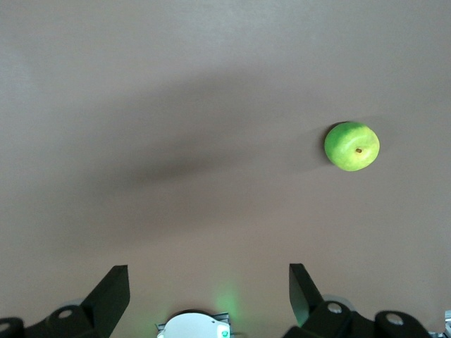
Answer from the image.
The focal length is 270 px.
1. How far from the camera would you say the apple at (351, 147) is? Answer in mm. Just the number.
431
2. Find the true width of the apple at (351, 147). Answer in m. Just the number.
0.077
